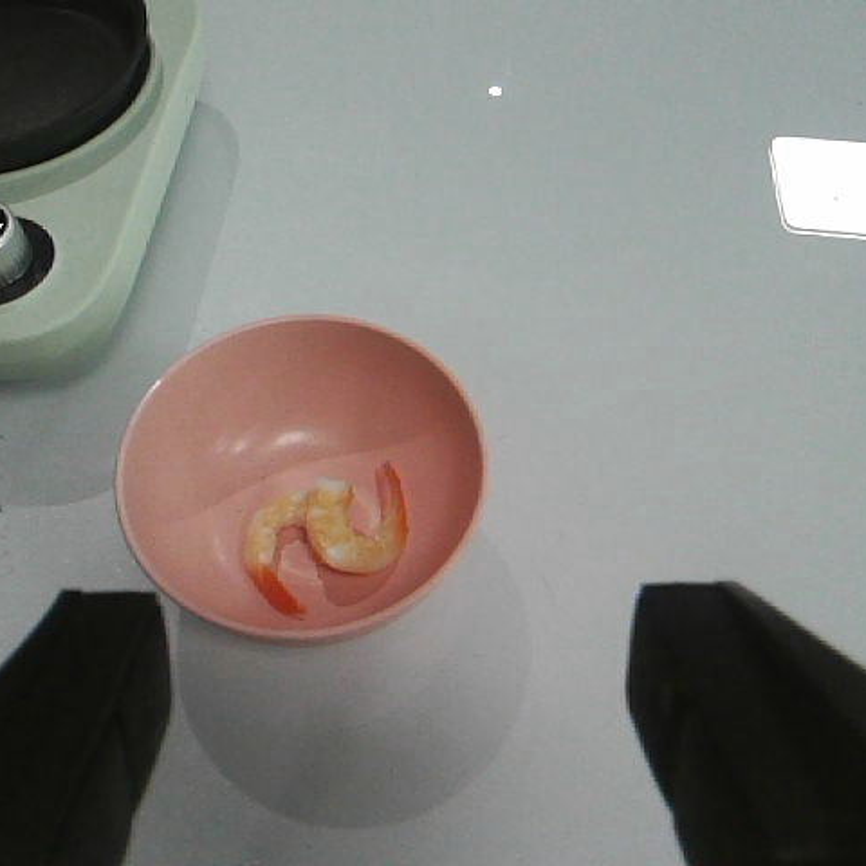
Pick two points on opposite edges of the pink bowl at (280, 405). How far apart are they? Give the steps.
Physical size ≈ 13.2 cm
Edges: (116, 479), (484, 479)
Size in pixels = 484 - 116 = 368 px
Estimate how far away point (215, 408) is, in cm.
35.8
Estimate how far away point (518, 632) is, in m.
0.351
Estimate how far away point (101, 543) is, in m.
0.370
